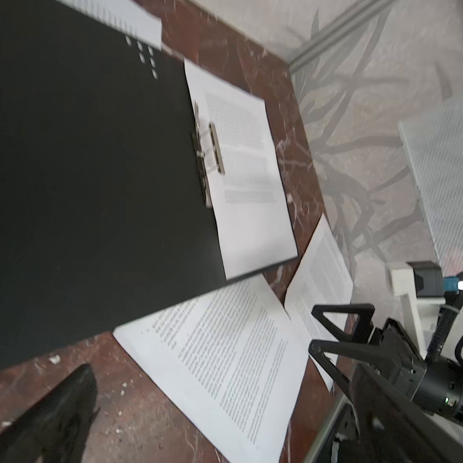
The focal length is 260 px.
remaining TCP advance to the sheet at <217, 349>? In the gripper's forward direction, the gap from the tips to the sheet at <217, 349> measures 0.163 m.
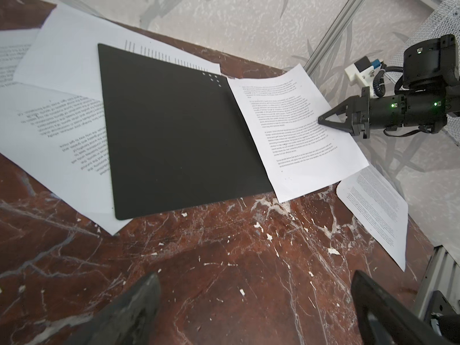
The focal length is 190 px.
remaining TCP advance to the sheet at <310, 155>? In the gripper's forward direction, the gap from the tips to the sheet at <310, 155> measures 0.323 m.
